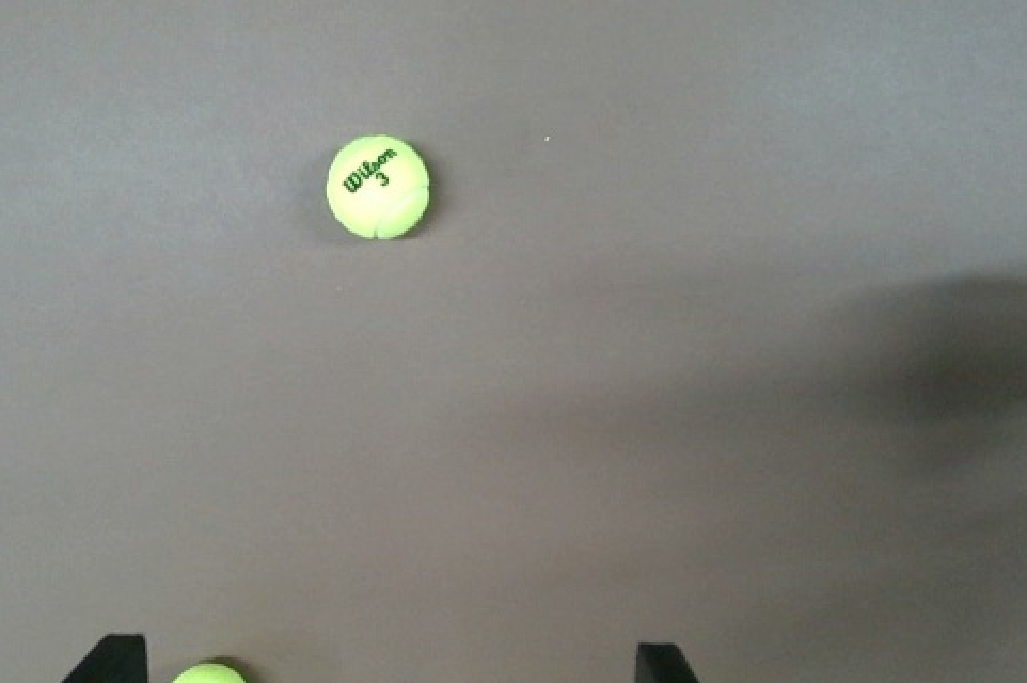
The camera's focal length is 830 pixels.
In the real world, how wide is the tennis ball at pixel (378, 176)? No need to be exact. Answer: 66 millimetres
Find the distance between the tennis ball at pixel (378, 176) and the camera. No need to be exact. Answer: 533 millimetres
